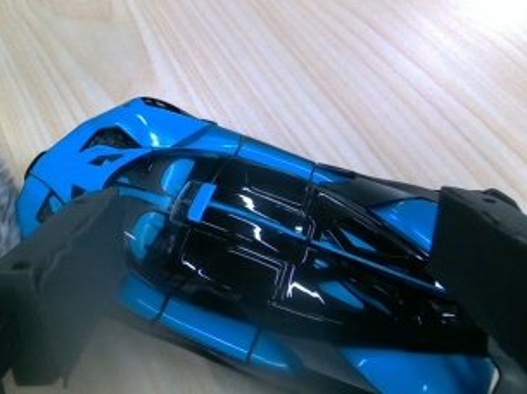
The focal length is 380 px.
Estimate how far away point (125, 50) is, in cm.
17.3
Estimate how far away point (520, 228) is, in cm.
6.8
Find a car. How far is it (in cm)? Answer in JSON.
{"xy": [277, 242], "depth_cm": 8.7}
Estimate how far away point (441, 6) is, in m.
0.199
